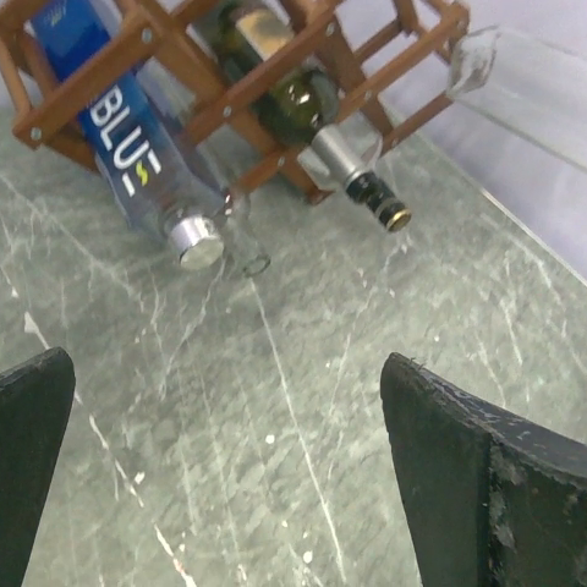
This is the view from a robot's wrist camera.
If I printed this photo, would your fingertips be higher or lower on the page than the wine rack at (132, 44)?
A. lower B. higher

A

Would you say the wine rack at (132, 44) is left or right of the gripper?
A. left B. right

A

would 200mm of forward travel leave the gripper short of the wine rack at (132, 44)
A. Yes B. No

A

